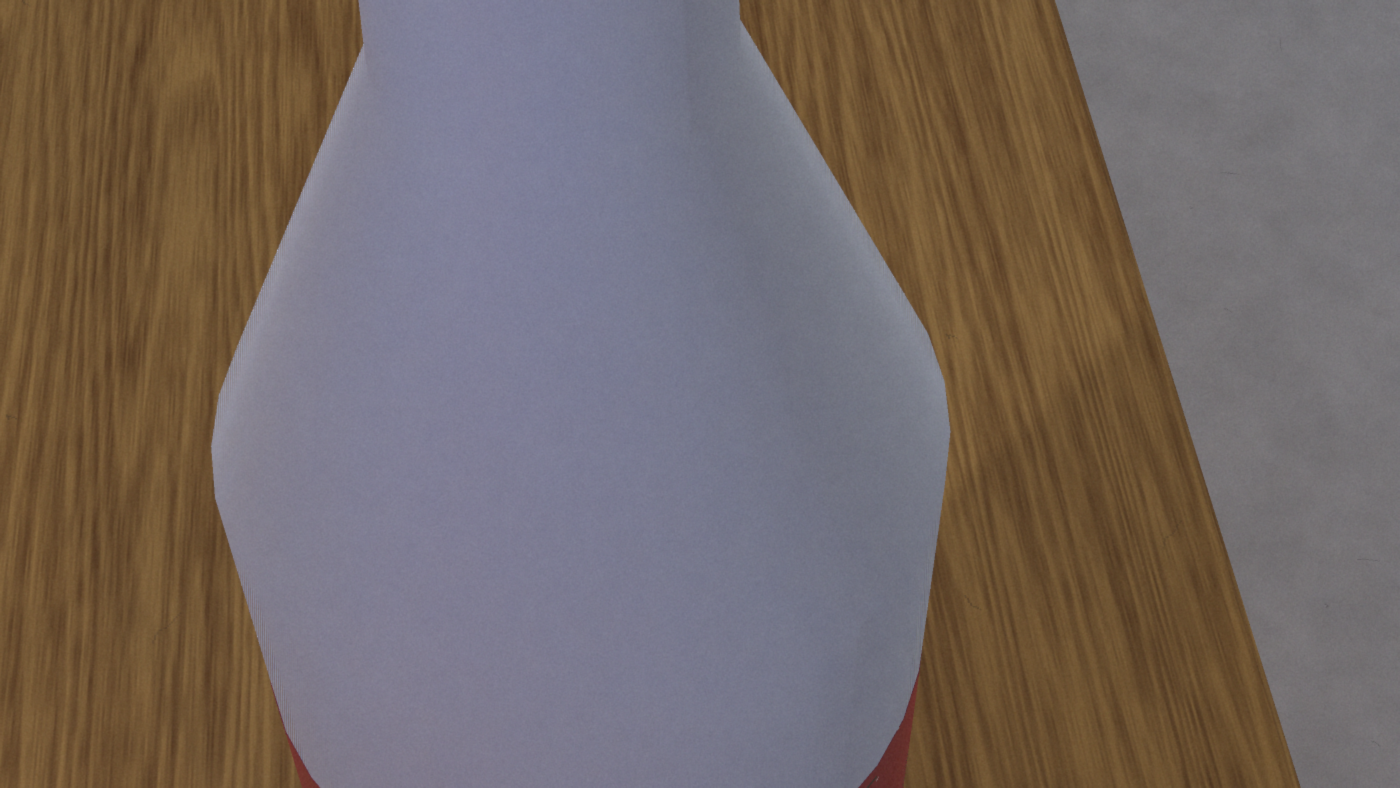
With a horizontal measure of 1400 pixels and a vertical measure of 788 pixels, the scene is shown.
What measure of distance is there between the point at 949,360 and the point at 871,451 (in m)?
0.268

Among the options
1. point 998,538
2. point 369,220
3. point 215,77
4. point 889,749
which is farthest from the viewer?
point 215,77

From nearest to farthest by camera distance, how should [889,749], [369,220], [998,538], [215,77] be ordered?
[369,220] → [889,749] → [998,538] → [215,77]

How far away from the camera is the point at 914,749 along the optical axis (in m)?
0.412

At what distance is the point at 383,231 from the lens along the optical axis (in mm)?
185

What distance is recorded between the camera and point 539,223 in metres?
0.178

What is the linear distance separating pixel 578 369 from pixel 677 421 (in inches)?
0.41

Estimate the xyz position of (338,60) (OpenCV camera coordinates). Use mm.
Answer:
(-88, -81, 531)

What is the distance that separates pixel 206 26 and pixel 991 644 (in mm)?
253

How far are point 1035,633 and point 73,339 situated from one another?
0.708ft

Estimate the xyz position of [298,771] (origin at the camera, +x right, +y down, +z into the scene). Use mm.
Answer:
(-46, 43, 250)

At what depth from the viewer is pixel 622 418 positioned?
188 mm

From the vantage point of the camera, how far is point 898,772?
0.257 meters

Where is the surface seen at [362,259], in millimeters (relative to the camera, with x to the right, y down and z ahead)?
(-29, -12, 188)

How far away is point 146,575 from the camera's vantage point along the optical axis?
0.438 meters

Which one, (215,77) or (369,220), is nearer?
(369,220)

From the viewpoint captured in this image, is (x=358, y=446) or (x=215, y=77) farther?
(x=215, y=77)

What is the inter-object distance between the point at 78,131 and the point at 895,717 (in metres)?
0.338

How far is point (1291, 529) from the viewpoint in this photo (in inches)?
53.04

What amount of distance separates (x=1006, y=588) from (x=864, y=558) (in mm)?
232

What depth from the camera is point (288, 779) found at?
1.342 feet

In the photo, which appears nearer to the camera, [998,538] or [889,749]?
[889,749]

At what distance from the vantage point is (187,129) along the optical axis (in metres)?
0.517
